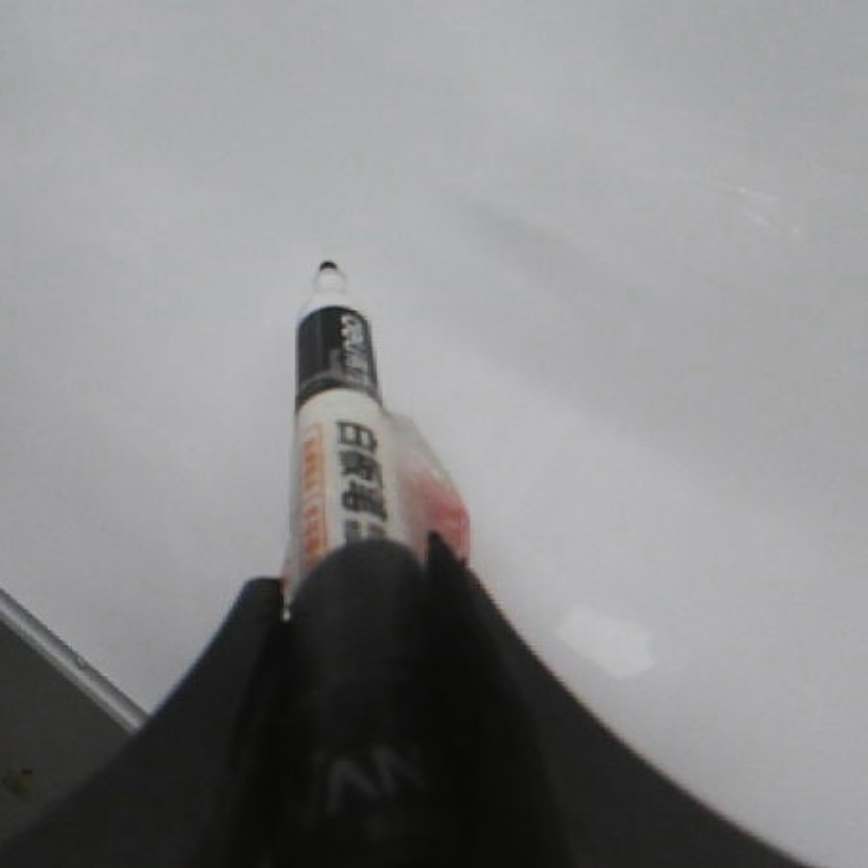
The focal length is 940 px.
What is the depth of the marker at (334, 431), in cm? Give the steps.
True size ≈ 1.5 cm
Endpoints: (296, 430), (394, 435)
Size in pixels = √((394 - 296)² + (435 - 430)²) = 98 px
Depth = focal length × true size / size in pixels = 940 × 1.5 / 98 = 14.4 cm
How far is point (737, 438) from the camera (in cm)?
26.1
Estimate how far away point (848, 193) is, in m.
0.230
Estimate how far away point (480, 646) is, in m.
0.091
